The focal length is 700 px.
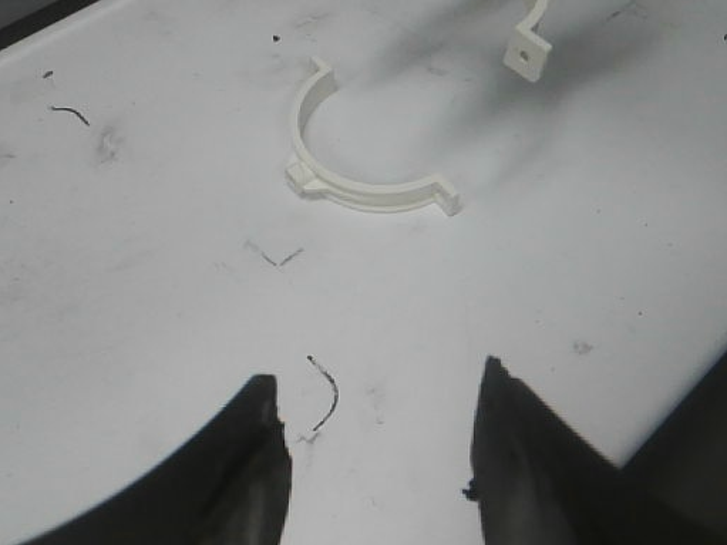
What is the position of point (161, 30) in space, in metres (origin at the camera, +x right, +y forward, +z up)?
(-0.148, 0.520, 0.178)

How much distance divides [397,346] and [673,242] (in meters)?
0.177

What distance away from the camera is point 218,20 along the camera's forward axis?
52.4cm

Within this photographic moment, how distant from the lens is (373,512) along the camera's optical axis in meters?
0.336

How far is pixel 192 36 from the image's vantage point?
0.516 m

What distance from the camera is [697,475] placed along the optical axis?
1.109 feet

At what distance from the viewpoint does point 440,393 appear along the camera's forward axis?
0.366 meters

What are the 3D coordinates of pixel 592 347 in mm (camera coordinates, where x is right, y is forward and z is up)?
(124, 376, -41)

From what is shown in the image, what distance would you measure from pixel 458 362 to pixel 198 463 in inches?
11.61

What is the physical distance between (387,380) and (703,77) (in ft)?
1.028

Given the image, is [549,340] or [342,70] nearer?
[549,340]

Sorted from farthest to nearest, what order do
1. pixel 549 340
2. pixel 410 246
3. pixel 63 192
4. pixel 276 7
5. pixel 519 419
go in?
pixel 276 7, pixel 63 192, pixel 410 246, pixel 549 340, pixel 519 419

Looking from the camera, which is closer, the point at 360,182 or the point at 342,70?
the point at 360,182

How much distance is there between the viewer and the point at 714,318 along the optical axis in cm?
38.2

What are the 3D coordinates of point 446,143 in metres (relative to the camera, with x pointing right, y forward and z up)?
(0.054, 0.455, 0.085)

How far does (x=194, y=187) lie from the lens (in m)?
0.443

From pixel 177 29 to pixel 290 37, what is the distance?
85mm

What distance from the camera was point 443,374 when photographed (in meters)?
0.371

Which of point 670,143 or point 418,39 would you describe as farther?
point 418,39

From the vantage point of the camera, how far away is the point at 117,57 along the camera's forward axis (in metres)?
0.507

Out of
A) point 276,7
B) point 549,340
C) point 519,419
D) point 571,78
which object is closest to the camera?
point 519,419

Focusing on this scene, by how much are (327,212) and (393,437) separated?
0.147m

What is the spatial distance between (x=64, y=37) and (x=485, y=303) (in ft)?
1.201
